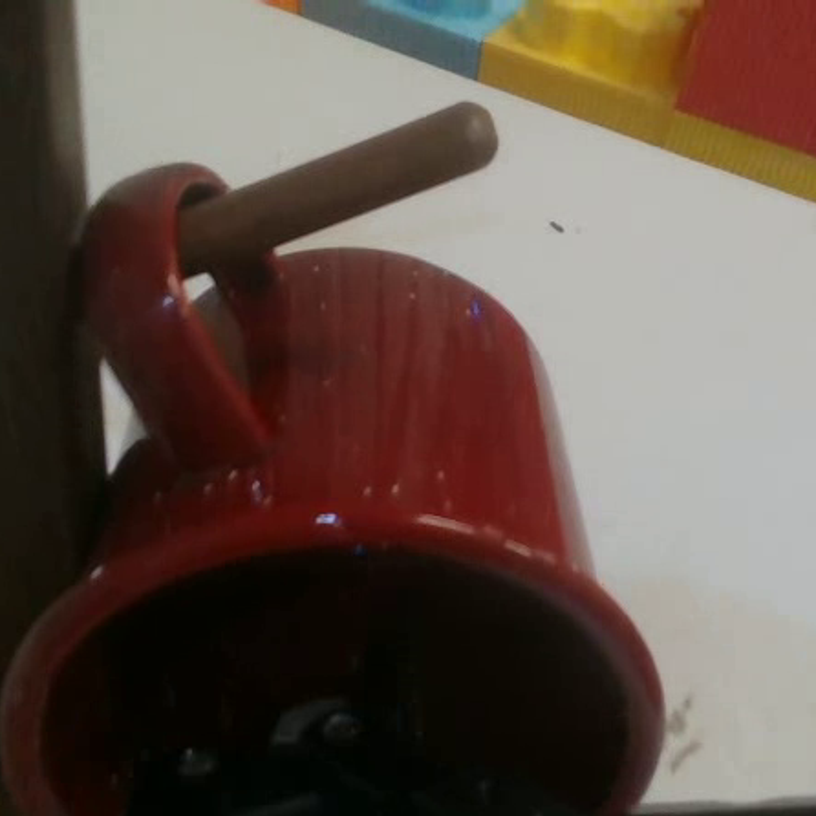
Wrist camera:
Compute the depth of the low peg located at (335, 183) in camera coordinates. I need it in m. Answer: 0.158 m
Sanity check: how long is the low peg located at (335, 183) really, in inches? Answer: 1.9 in
